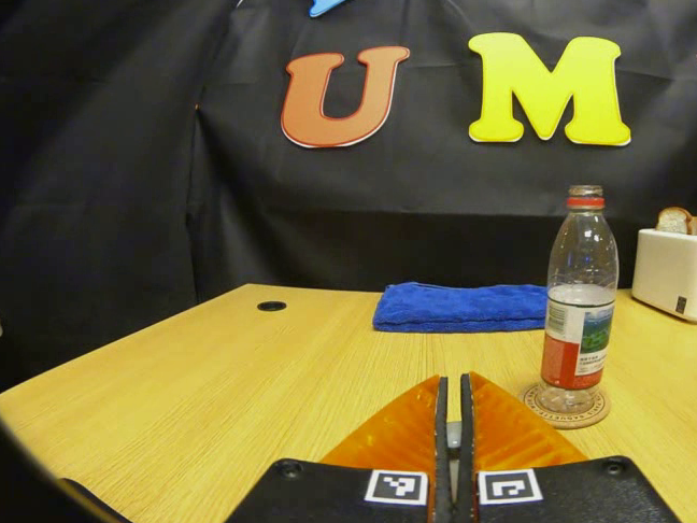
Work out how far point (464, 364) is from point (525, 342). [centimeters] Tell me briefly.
The distance from point (464, 364) to point (525, 342) is 10.3 centimeters.
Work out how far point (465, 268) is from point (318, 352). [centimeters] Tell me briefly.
The distance from point (465, 268) to point (318, 352) is 35.3 centimeters.
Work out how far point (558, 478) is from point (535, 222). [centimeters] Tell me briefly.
The distance from point (558, 478) to point (535, 222) is 60.1 centimeters.
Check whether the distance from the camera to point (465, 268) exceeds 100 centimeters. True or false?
False
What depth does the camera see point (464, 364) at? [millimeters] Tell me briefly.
Measured from the camera, point (464, 364) is 358 millimeters away.
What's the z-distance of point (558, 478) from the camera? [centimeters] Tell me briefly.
The distance between the lens and point (558, 478) is 5.7 centimeters.
